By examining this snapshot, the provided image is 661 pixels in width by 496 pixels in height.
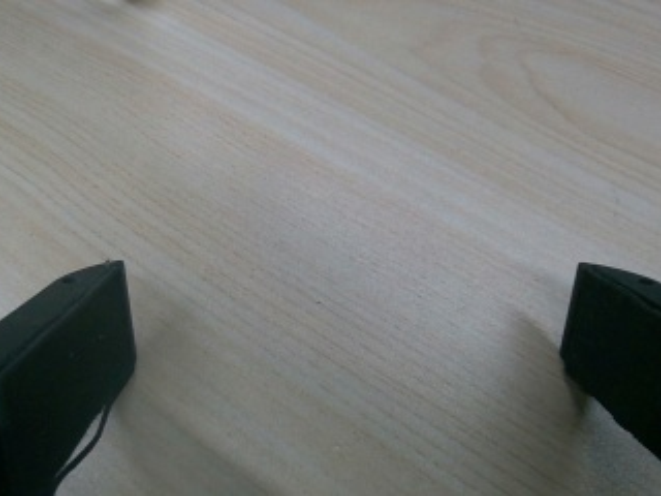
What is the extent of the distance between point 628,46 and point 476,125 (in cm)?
6.4

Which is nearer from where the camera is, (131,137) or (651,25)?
(131,137)

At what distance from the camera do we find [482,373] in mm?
98

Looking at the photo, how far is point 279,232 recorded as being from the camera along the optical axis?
0.111 m

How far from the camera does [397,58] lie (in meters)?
0.141

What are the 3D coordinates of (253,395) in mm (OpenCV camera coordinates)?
(-16, 31, 93)

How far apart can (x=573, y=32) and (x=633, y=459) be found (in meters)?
0.128

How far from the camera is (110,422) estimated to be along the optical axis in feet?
0.292

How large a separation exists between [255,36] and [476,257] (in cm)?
9.8

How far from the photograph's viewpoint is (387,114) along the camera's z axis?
0.426 feet

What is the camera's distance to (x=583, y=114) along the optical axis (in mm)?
134

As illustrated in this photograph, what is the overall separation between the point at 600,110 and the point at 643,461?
0.309ft

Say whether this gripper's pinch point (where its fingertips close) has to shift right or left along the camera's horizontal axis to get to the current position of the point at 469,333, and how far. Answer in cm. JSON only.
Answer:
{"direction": "right", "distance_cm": 2.8}

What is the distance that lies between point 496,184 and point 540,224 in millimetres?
15

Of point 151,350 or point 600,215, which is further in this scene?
point 600,215

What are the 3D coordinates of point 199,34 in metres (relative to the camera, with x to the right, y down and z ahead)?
(-0.043, -0.069, 0.142)

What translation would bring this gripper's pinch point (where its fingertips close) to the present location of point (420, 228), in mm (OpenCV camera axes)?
(19, -11, 1)

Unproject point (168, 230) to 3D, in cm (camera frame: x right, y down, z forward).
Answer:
(-4.0, -0.4, 10.9)

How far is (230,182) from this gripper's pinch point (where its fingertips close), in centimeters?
3.8

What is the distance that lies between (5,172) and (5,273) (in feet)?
0.101

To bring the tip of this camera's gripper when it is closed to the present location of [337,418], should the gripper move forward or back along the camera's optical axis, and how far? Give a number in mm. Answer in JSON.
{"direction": "back", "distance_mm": 20}

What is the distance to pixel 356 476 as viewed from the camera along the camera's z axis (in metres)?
0.088

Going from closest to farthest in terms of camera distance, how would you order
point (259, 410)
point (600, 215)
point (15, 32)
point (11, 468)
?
point (11, 468), point (259, 410), point (600, 215), point (15, 32)

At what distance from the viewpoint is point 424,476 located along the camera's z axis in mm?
88

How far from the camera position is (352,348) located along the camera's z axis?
0.099 m

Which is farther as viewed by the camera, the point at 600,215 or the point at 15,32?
the point at 15,32

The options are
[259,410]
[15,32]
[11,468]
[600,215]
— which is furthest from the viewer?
[15,32]
